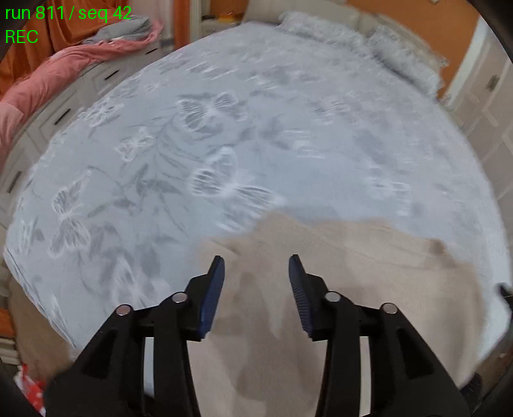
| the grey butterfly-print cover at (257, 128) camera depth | 30.6 cm. |
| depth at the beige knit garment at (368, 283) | 20.3 cm. |
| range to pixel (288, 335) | 16.7 cm. |
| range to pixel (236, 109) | 32.8 cm. |
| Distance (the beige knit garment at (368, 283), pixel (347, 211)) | 10.0 cm. |
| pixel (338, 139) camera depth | 32.8 cm. |
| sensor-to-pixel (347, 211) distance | 24.9 cm. |
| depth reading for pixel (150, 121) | 29.1 cm. |
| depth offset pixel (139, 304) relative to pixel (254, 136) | -13.4 cm. |
